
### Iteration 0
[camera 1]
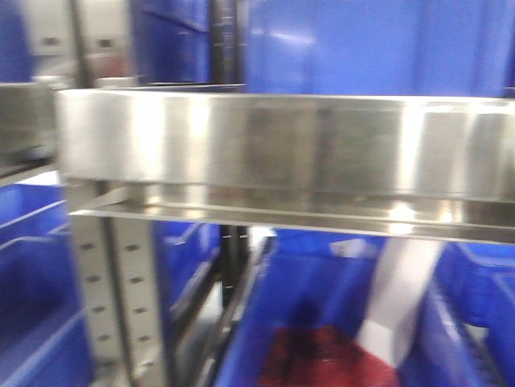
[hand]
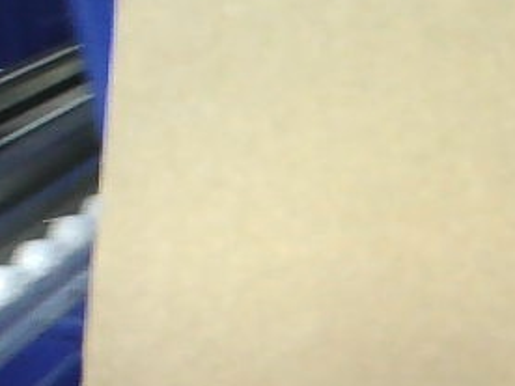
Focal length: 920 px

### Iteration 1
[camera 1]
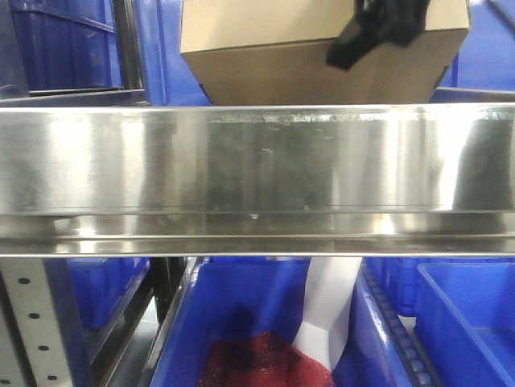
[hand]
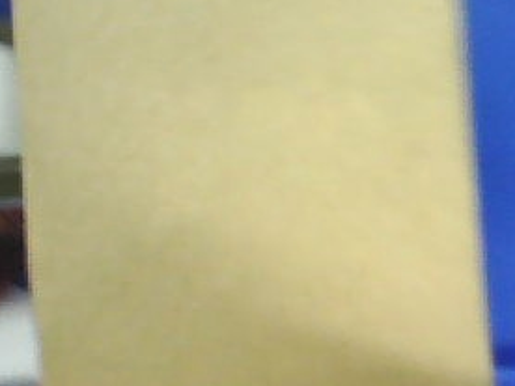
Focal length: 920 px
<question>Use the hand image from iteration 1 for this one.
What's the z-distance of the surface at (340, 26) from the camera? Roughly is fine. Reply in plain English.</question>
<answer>Looks like 107 mm.</answer>
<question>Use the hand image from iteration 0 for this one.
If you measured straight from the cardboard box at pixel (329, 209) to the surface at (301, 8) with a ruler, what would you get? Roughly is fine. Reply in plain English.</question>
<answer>Around 21 mm.</answer>
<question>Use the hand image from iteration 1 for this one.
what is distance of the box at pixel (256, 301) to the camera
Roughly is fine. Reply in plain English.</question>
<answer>104 mm, roughly.</answer>
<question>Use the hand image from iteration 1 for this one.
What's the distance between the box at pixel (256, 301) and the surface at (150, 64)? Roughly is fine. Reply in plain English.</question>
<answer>Around 31 mm.</answer>
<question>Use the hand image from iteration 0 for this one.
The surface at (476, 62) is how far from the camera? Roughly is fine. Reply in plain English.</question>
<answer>Around 90 mm.</answer>
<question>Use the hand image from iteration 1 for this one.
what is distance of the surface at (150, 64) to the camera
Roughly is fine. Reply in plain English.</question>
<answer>It's about 112 mm away.</answer>
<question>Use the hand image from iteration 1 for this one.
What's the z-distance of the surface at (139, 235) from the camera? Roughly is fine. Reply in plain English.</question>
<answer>About 108 mm from the camera.</answer>
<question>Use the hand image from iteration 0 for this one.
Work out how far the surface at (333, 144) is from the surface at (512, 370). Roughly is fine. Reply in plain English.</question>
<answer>Around 27 mm, point to point.</answer>
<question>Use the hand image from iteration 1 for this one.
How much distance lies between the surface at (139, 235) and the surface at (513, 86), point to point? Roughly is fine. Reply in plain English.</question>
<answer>Just about 227 mm.</answer>
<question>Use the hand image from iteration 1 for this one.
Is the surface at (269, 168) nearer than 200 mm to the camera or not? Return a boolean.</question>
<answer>true</answer>
